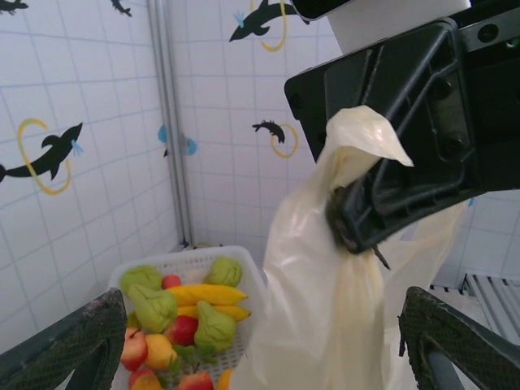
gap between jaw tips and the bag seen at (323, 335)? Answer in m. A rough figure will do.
0.02 m
